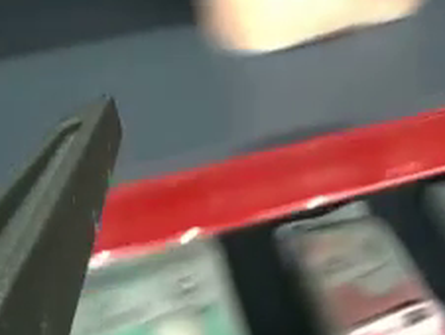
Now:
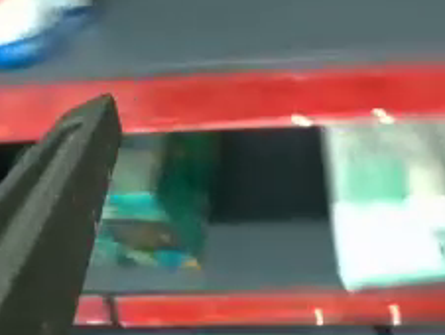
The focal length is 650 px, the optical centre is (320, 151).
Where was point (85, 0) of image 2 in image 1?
out of view
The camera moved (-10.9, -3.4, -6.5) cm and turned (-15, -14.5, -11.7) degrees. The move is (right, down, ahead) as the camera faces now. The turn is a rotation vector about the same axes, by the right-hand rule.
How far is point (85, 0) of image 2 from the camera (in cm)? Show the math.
Same point in image 1: out of view, so can't triangulate
Depth ~ 47.6 cm
